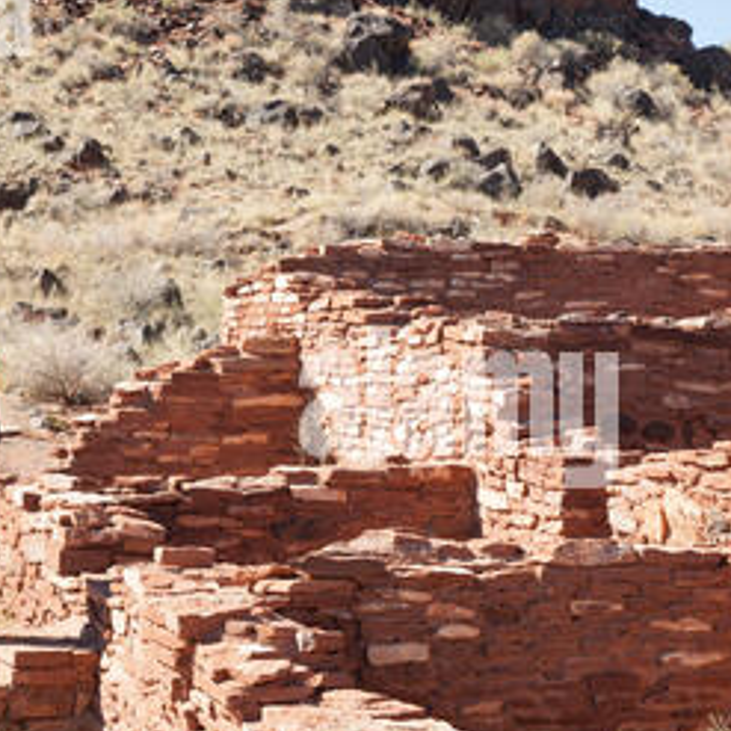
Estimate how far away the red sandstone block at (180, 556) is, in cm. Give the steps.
Edges: (153, 556), (216, 556)
Actual size ≈ 28.5 cm
Apparent size = 216 − 153 = 63 px
Focal length ≈ 1170 px
Distance from the camera = focal length × actual size / apparent size = 1170 × 28.5 / 63 = 529.3 cm
